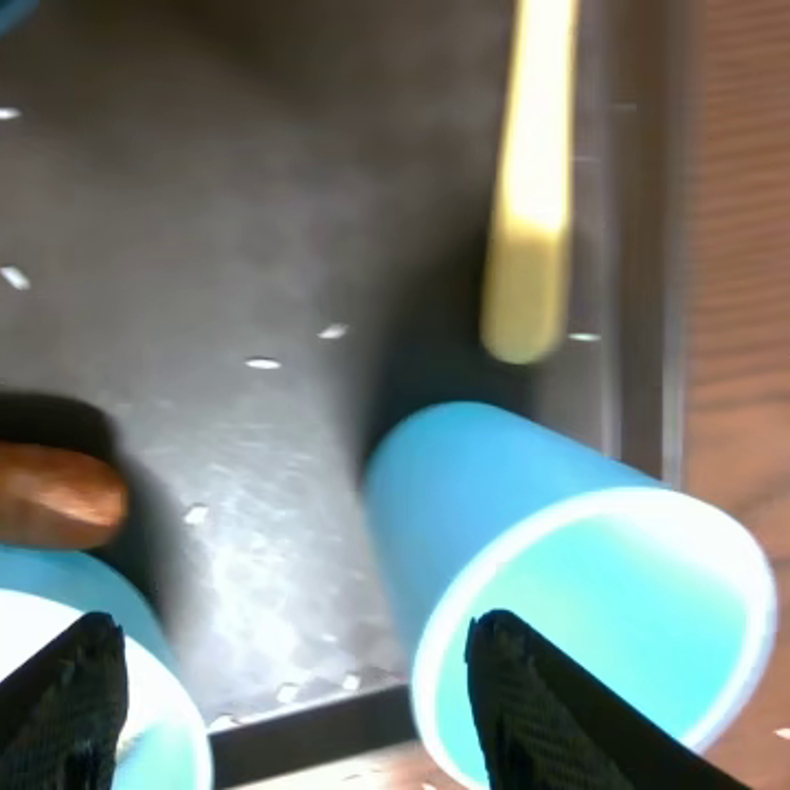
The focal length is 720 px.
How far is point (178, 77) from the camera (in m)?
0.17
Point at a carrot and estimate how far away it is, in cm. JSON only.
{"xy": [29, 494], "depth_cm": 17.6}
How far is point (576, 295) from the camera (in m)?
0.21
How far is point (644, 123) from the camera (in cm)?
19.4
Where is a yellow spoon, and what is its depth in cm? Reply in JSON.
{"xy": [532, 222], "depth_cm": 19.5}
